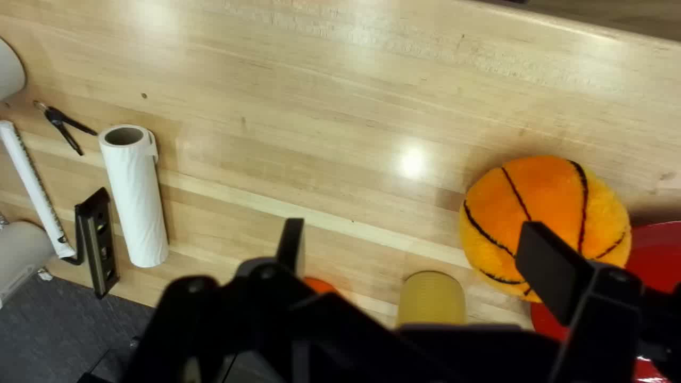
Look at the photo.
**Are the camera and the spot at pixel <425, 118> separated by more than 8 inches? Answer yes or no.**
Yes.

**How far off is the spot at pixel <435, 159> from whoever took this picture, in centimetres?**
It's roughly 41.2 centimetres from the lens.

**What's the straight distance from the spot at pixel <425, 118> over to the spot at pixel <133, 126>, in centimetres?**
Roughly 35.0 centimetres.

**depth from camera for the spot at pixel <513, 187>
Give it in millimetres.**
The depth is 337 millimetres.

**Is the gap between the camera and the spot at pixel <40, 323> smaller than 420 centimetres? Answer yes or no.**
Yes.

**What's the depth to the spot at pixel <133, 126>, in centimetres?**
That's 47.8 centimetres.

